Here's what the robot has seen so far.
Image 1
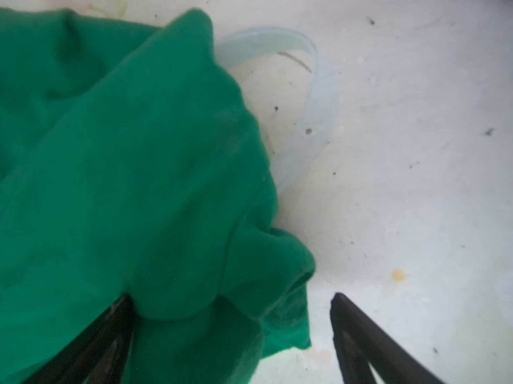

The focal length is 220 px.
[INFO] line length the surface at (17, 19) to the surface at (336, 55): 16.0 centimetres
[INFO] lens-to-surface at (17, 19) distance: 9.4 centimetres
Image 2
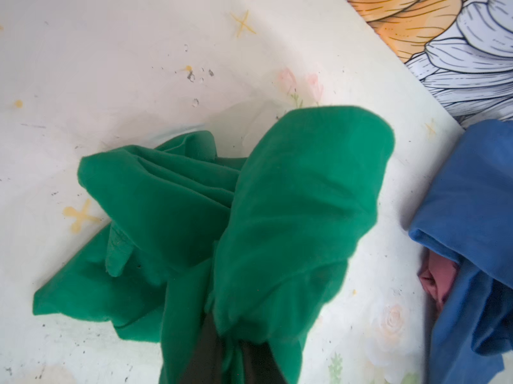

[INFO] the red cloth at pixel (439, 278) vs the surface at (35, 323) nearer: The surface at (35, 323)
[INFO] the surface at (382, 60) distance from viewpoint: 31.0 centimetres
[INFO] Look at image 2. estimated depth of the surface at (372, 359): 29.9 centimetres
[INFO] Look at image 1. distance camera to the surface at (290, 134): 11.6 centimetres
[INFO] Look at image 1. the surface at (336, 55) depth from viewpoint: 10.8 centimetres
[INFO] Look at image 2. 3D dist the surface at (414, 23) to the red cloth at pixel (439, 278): 32.7 centimetres
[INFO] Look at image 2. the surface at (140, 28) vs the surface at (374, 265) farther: The surface at (374, 265)
